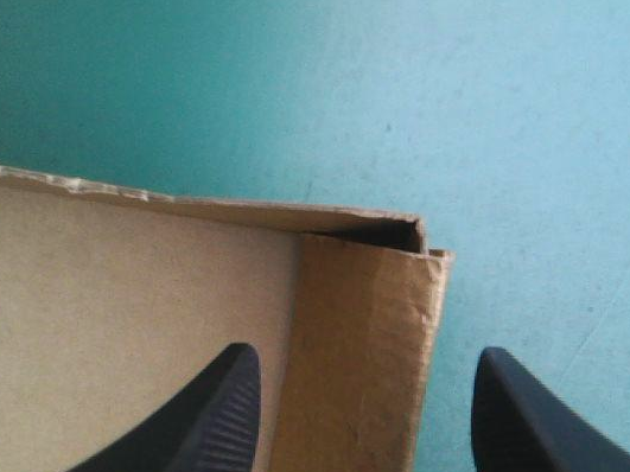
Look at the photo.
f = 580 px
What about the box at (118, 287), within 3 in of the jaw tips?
No
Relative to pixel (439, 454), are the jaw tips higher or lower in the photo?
Higher
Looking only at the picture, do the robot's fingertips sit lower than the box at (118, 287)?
Yes
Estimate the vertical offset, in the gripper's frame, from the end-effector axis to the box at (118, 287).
Down 1.2 in
